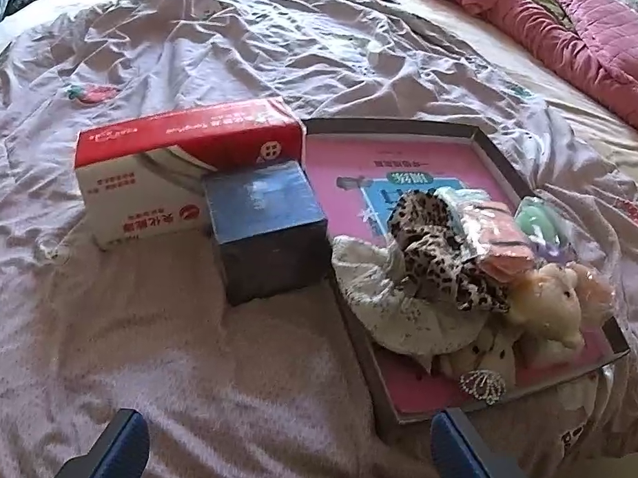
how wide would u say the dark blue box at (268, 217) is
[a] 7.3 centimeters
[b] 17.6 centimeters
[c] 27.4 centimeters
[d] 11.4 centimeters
a
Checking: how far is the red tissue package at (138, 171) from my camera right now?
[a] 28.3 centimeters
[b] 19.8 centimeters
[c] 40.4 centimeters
a
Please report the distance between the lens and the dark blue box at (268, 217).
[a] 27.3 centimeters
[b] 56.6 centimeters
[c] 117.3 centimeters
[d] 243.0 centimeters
a
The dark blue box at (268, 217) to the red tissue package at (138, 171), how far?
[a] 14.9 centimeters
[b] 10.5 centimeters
b
